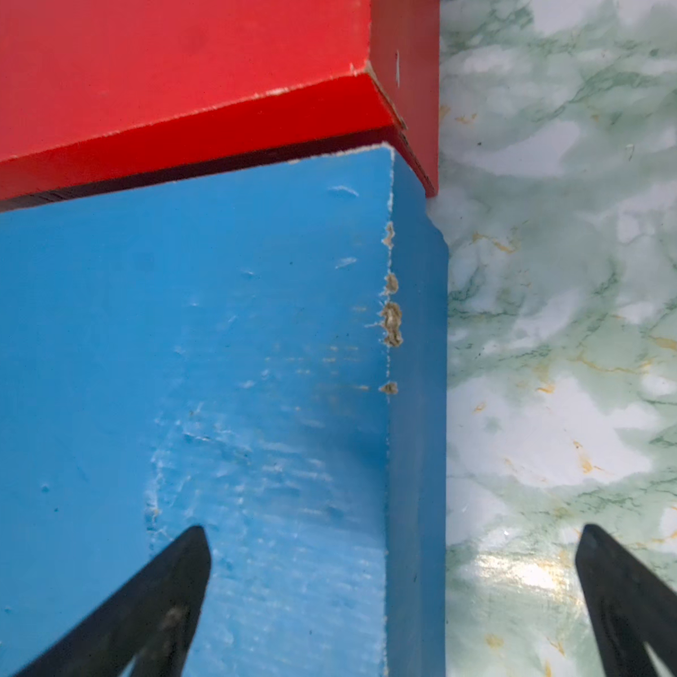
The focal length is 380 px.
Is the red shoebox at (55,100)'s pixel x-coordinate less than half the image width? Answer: yes
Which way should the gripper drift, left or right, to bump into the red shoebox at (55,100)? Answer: left
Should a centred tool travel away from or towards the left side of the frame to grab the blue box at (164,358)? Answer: towards
